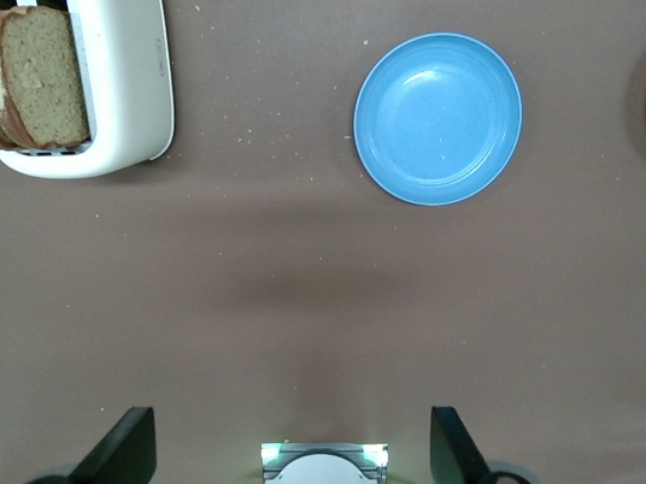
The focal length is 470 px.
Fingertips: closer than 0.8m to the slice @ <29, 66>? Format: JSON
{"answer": true}
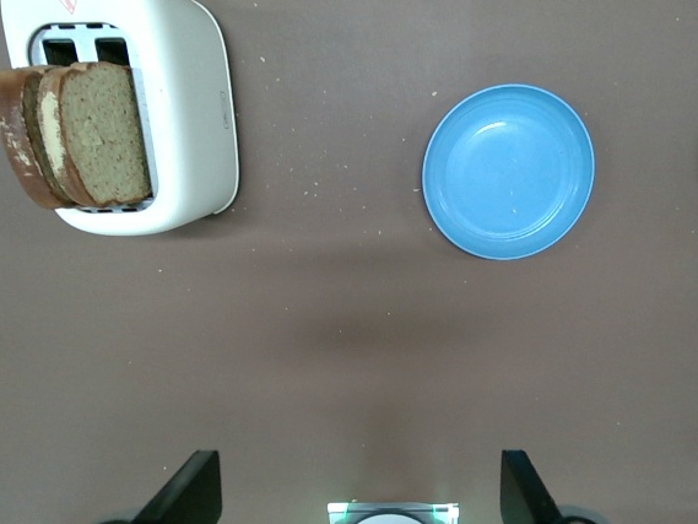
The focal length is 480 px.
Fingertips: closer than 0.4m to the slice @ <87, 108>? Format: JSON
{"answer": true}
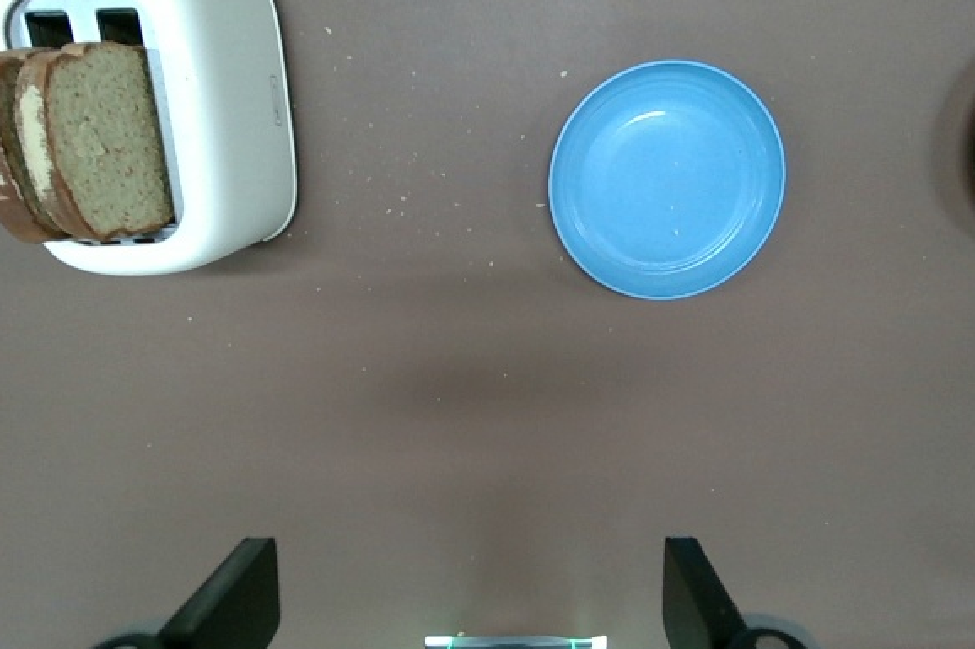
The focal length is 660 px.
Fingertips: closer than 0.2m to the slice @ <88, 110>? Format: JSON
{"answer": false}
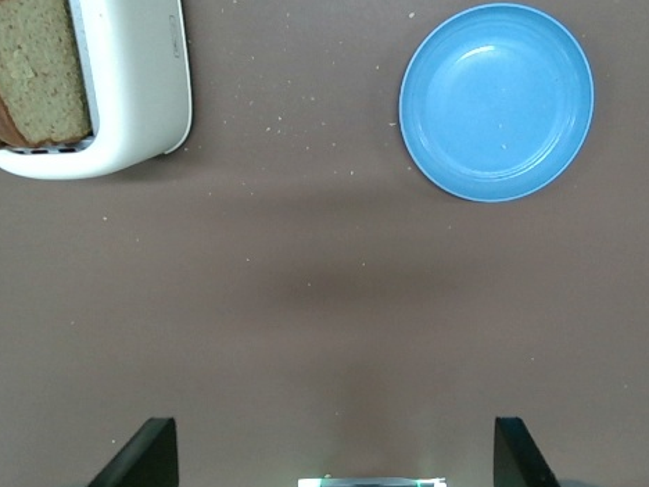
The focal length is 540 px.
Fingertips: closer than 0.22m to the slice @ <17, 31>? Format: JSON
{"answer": false}
